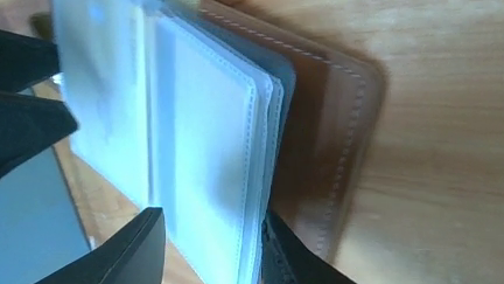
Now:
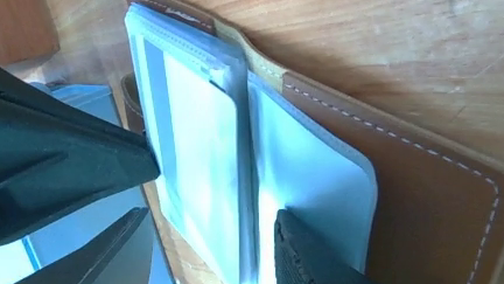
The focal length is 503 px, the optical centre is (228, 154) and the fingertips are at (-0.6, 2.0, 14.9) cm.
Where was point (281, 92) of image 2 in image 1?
[195, 18]
